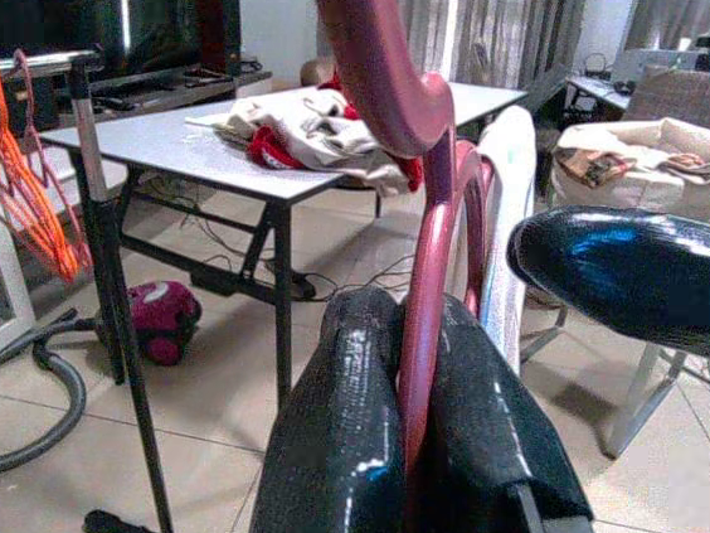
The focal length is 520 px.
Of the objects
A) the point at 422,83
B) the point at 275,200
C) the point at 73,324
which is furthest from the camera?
the point at 73,324

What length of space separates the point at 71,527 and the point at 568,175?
1.175 m

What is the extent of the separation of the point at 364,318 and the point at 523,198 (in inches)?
3.56

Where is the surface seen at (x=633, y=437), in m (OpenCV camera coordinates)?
(0.654, 0.401, 1.201)

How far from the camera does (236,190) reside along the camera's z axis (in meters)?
0.798

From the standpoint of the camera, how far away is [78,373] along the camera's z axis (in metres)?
1.232

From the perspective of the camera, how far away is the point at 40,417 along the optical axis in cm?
113.4

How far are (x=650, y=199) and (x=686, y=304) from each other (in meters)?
1.031

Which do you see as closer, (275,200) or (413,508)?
(413,508)

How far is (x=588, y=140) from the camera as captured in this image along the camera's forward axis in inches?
41.26

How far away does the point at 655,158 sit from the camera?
101.5 centimetres

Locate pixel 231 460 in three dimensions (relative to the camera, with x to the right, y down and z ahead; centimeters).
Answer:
(-26.3, 41.1, 108.2)

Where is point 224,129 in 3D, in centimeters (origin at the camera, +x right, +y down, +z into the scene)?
(-26.7, -28.2, 104.1)

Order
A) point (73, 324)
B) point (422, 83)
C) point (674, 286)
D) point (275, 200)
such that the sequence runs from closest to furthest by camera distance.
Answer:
point (422, 83) → point (674, 286) → point (275, 200) → point (73, 324)

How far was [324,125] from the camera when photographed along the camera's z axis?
3.103 ft

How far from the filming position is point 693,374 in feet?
4.606

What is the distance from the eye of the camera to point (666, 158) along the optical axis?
100.6 cm

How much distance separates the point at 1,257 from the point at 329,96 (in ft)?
2.917

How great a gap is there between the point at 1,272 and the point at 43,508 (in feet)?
1.938

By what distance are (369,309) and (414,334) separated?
0.011 meters

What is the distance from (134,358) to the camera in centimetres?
73.4

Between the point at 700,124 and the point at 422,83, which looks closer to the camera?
the point at 422,83

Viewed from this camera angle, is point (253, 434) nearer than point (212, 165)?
No
